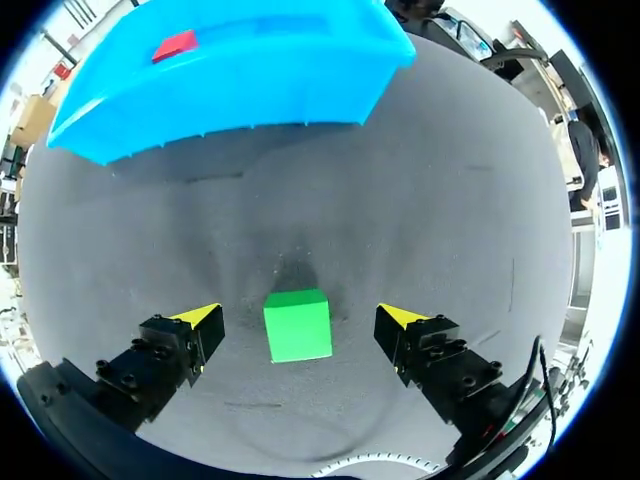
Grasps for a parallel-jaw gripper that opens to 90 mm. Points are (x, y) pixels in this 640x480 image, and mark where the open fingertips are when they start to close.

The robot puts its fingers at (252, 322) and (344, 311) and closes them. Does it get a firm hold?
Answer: Yes

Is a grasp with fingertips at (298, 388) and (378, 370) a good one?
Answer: No

